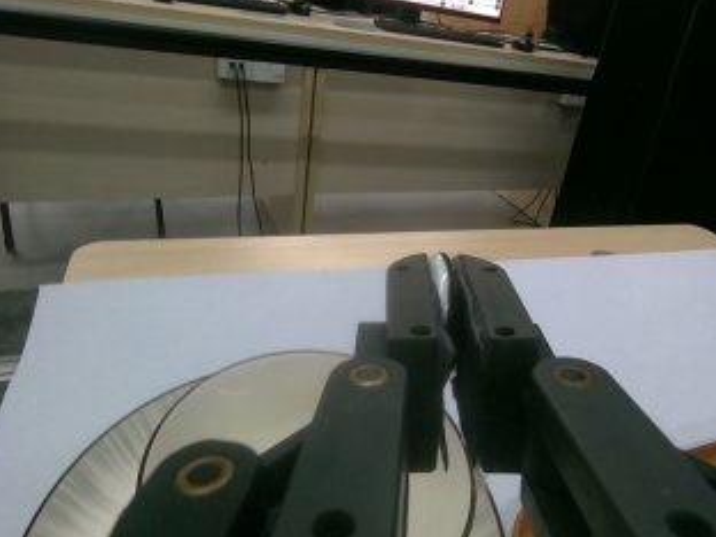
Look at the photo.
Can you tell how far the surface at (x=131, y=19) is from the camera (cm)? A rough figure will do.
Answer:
89 cm
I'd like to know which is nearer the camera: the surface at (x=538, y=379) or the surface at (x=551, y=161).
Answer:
The surface at (x=538, y=379)
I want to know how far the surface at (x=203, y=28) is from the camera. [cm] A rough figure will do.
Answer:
92 cm
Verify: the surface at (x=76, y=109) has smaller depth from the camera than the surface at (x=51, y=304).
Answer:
No
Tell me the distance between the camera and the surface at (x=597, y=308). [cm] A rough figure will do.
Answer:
42 cm
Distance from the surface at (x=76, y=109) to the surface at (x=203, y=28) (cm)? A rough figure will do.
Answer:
44 cm
